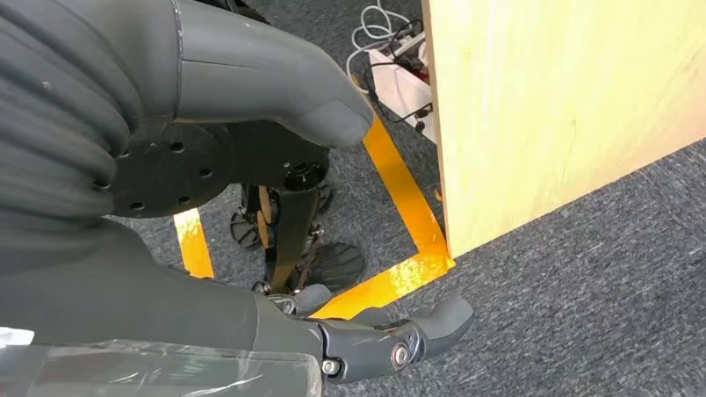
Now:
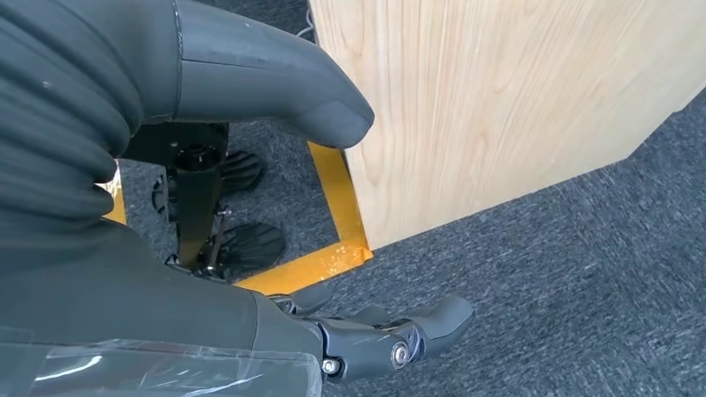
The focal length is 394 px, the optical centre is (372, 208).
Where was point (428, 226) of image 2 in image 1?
[509, 227]
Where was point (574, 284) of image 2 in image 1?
[680, 272]
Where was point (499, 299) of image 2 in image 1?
[597, 296]
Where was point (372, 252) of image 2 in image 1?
[454, 260]
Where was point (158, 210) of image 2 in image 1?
[238, 241]
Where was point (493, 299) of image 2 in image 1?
[591, 295]
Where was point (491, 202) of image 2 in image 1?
[572, 196]
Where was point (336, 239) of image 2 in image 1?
[415, 251]
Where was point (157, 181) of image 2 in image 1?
[235, 213]
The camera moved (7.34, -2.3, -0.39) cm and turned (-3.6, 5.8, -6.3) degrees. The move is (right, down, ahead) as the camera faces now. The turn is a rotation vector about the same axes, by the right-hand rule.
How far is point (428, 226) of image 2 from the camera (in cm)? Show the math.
Match in image 1: (509, 227)
Lens distortion: small
Corrected for the turn = (509, 227) rotated by (3.6, -5.8, 6.3) degrees = (464, 214)
Parallax in x = 464 - 428 = 36 px
Pixels from centre = 464 - 372 = 92 px
Depth = (focal length * move right - pixels from centre * move ahead) / parallax = (394 * 7.34 - 92 * (-0.39)) / 36 = (2891.96 - (-35.88)) / 36 = 2927.84 / 36 = 81.3 cm
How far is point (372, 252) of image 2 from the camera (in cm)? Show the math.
Match in image 1: (454, 260)
Lens distortion: small
Corrected for the turn = (454, 260) rotated by (3.6, -5.8, 6.3) degrees = (408, 241)
Parallax in x = 408 - 372 = 36 px
Pixels from centre = 408 - 372 = 36 px
Depth = (focal length * move right - pixels from centre * move ahead) / parallax = (394 * 7.34 - 36 * (-0.39)) / 36 = (2891.96 - (-14.04)) / 36 = 2906 / 36 = 80.7 cm
